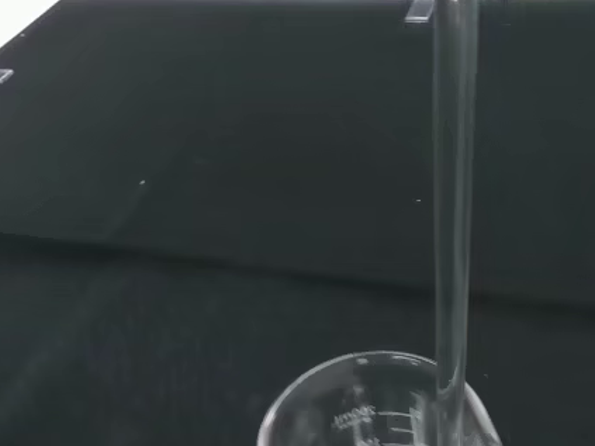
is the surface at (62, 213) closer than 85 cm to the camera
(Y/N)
Y.
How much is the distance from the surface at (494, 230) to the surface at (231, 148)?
19.0 cm.
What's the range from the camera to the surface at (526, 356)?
38.8 cm.
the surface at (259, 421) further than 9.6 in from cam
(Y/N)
Y.
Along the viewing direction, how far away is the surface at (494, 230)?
46.1 cm.
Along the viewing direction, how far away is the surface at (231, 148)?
56.6 cm.
